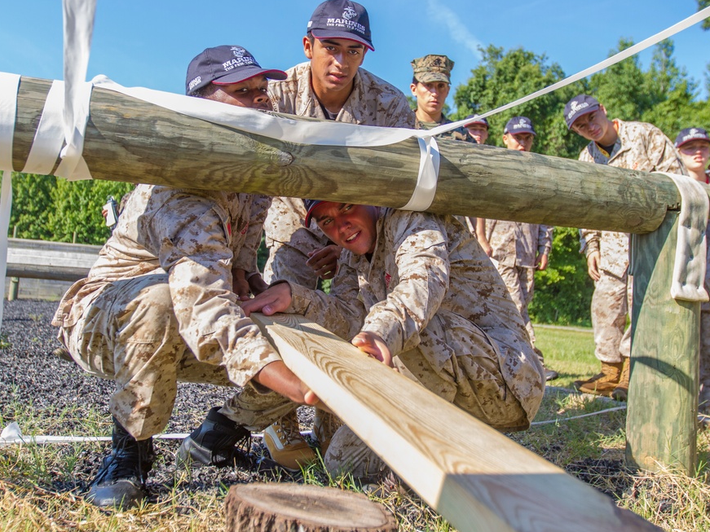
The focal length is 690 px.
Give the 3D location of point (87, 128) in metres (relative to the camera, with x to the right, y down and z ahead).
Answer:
(-0.84, -0.43, 2.14)

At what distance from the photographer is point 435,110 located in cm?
577

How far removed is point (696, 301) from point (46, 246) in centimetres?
1021

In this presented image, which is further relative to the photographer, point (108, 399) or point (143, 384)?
point (108, 399)

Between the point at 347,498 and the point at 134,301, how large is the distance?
3.58ft

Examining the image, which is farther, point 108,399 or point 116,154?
point 108,399

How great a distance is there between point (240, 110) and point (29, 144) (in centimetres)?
67

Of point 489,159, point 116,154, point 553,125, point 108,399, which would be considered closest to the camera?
point 116,154

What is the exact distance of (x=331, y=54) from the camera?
3572 millimetres

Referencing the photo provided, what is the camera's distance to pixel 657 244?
305 cm

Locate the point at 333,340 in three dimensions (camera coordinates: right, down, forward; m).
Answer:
(-0.07, 0.24, 2.21)

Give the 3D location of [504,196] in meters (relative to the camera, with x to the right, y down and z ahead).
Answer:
(0.59, -0.27, 2.72)

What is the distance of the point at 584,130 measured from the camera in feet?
18.7

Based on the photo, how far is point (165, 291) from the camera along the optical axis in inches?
100

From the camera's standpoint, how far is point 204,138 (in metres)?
2.25

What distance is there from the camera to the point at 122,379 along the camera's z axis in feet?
8.25

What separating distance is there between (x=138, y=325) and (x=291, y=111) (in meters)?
1.68

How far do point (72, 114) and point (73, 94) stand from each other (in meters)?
0.06

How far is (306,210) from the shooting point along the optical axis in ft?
11.9

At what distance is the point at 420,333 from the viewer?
2677mm

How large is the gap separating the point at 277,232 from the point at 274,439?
3.59 ft

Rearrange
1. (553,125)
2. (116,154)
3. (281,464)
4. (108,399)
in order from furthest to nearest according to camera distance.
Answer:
(553,125)
(108,399)
(281,464)
(116,154)

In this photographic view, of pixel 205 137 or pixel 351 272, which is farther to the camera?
pixel 351 272
